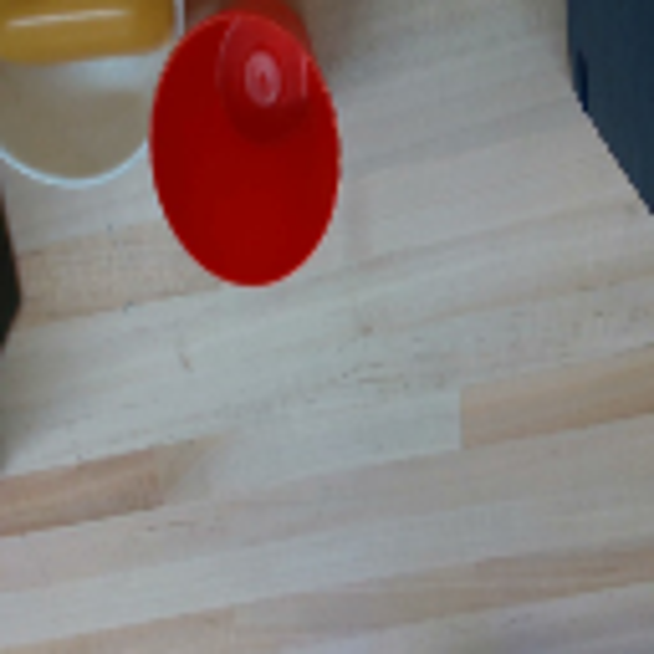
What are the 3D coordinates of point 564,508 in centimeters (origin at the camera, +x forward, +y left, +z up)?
(42.4, -15.8, -9.1)

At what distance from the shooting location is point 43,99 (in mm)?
344

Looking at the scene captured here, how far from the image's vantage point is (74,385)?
1.248ft

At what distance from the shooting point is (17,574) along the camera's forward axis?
0.424 metres

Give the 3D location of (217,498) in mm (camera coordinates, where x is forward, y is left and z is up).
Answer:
(408, 72, -84)

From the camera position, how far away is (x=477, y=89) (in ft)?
1.119

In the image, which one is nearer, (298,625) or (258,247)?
(258,247)

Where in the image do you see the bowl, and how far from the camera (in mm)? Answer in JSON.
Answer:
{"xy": [74, 104], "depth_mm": 347}

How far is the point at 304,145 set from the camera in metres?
0.338

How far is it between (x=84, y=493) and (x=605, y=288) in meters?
0.332

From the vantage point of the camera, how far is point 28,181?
13.72 inches

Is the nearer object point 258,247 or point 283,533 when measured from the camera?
point 258,247

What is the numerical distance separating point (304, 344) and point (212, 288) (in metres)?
0.060

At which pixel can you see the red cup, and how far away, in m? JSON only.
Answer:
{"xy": [242, 140], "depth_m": 0.356}

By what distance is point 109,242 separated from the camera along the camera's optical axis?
1.178 feet

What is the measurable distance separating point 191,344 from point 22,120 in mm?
126

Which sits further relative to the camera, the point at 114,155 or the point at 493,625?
the point at 493,625

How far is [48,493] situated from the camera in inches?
15.92

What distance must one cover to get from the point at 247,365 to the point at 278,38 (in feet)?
0.463
